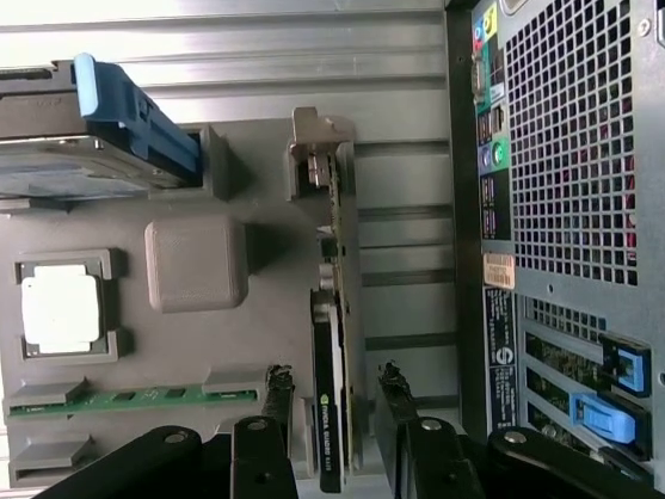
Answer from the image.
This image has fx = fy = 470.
Input: Is distance camera to pixel (525, 285) smaller than 10 cm?
Output: no
Input: Estimate the distance that separates the gpu at (334, 312) and pixel (279, 236). Use centimeters.
Output: roughly 8.6 cm
Input: What's the distance to pixel (528, 367) from the camera position in centimeters?
Output: roughly 27.0 cm
Input: Which one is deeper in the image, pixel (616, 381) or the gpu at (334, 312)?
Output: the gpu at (334, 312)
Input: From the viewpoint of this shot, is pixel (238, 275) under 10 cm away?
Output: no
Input: Tell which is farther away: pixel (214, 213) or pixel (658, 402).
Output: pixel (214, 213)
